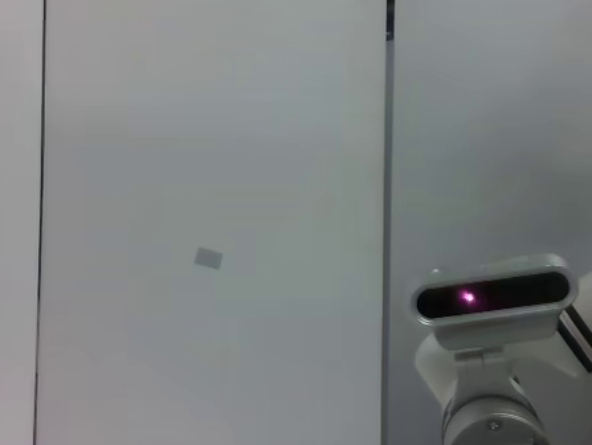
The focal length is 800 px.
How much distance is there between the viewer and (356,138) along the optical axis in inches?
35.31

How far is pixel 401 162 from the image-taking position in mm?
1487

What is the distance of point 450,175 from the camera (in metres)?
1.49

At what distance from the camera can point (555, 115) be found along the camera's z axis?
1.50m

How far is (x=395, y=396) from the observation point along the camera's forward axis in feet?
4.81

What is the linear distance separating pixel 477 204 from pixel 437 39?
315mm

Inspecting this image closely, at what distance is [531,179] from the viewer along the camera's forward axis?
58.73 inches

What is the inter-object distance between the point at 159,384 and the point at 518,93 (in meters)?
0.93

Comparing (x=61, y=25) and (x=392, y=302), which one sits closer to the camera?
(x=61, y=25)

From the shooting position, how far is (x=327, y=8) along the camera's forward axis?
0.90m

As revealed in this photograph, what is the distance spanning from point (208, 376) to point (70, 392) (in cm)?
15.0

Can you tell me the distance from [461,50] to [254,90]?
28.24 inches

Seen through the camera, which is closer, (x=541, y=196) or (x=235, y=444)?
(x=235, y=444)

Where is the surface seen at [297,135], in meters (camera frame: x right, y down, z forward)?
(0.001, -0.097, 0.894)

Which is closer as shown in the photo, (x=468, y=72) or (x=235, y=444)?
(x=235, y=444)

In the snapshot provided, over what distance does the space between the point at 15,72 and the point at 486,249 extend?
93.0cm

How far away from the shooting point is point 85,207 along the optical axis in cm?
88.9

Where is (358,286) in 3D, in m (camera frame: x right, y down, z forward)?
(0.068, 0.071, 0.886)

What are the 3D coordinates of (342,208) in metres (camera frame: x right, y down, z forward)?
(0.051, -0.015, 0.891)

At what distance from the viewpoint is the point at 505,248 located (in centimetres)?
148.3

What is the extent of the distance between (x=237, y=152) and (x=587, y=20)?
913mm
